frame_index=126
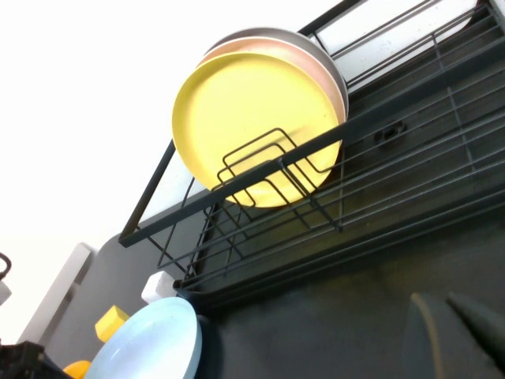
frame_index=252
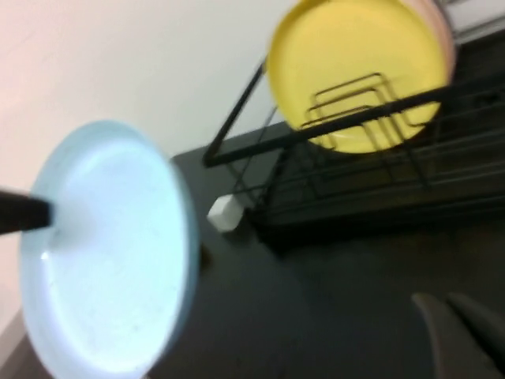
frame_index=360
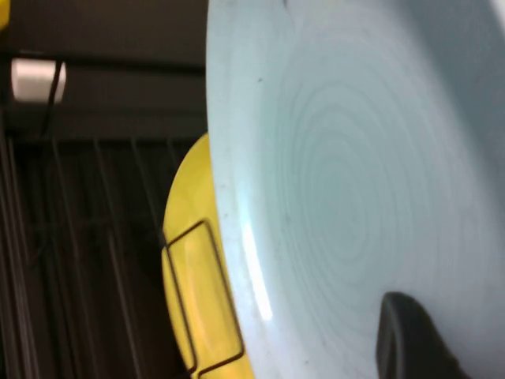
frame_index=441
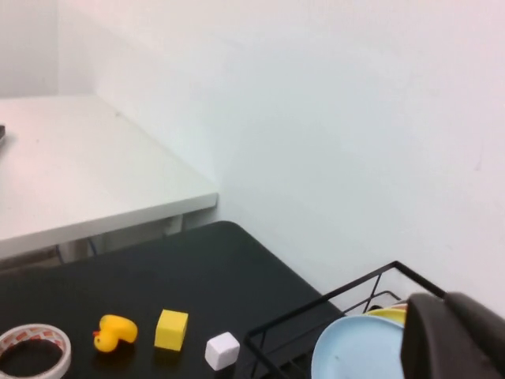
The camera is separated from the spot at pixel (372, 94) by 27.0 inches.
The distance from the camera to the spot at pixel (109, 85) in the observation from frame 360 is 16.1 inches.
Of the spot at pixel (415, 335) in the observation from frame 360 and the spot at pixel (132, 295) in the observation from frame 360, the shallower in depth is the spot at pixel (415, 335) in the observation from frame 360.
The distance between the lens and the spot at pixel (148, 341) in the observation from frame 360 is 13.3 inches.
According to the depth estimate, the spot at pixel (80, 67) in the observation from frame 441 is 53.9 inches from the camera.
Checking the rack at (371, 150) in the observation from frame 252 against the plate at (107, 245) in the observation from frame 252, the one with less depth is the plate.
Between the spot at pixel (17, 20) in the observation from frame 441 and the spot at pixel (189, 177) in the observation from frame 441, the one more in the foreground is the spot at pixel (189, 177) in the observation from frame 441.
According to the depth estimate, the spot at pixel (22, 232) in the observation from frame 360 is 12.9 inches from the camera.
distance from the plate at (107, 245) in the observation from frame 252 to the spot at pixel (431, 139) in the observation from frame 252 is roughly 14.6 inches
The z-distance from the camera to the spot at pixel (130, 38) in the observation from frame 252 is 32.4 inches.
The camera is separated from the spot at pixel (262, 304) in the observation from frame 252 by 19.7 inches.
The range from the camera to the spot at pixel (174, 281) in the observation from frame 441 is 28.9 inches.
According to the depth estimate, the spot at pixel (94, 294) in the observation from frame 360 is 13.1 inches from the camera.
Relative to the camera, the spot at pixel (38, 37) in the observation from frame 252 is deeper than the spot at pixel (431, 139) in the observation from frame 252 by 13.7 inches.
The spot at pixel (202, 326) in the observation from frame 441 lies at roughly 26.3 inches from the camera.
